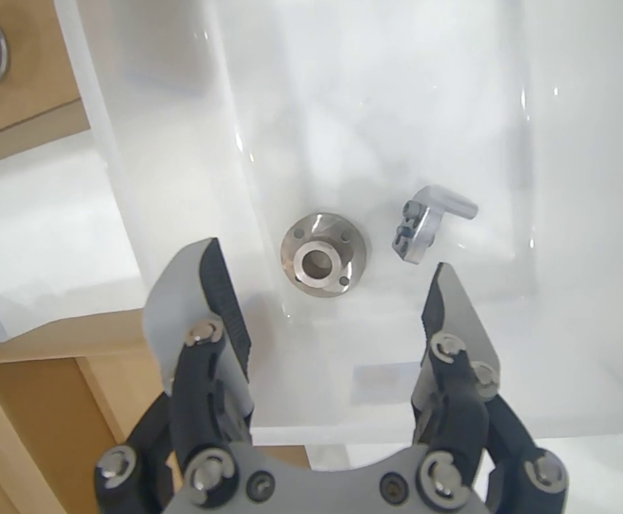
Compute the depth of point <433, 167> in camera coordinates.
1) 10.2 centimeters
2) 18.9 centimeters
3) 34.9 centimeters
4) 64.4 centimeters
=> 2
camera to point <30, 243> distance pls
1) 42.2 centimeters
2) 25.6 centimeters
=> 2
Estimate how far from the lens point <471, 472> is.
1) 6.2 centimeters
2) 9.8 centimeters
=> 1
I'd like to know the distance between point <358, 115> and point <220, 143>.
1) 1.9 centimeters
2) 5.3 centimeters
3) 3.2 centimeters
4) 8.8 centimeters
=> 4
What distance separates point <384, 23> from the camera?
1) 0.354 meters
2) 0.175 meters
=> 2
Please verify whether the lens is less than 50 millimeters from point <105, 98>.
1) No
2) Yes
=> 1
